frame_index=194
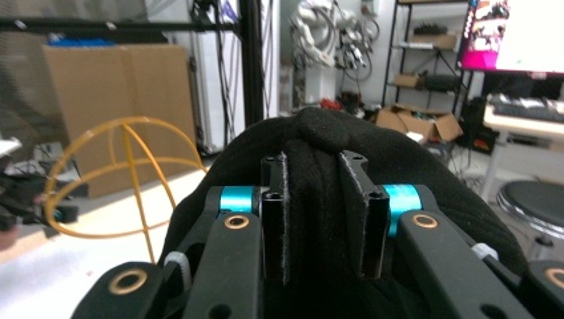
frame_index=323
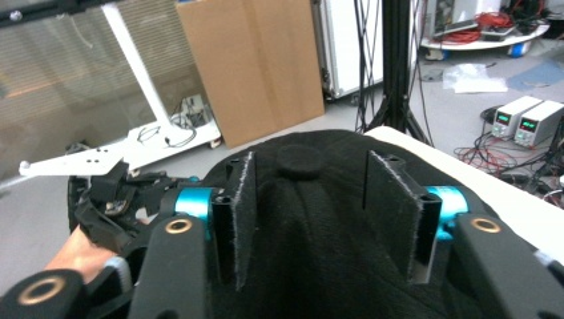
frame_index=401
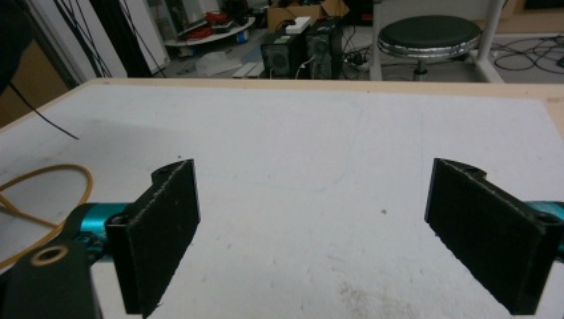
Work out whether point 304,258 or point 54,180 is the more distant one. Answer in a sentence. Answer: Point 54,180 sits farther back.
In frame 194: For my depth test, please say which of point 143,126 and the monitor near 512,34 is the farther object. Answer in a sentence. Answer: My answer is point 143,126.
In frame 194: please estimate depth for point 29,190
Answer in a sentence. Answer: I'd estimate 0.40 metres.
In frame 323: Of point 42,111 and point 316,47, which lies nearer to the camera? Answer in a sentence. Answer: Point 316,47 is in front.
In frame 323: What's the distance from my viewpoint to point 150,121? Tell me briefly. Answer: Estimated at 2.51 metres.
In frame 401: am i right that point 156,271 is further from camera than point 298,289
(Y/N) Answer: N
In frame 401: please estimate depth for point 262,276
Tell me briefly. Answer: Somewhere near 0.22 metres.
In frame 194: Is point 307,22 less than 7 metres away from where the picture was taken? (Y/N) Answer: Y
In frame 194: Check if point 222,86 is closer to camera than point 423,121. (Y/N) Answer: Y
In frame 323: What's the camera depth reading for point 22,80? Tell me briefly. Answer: Roughly 2.07 metres from the viewpoint.
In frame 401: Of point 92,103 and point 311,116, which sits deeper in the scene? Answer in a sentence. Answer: Point 92,103 sits farther back.
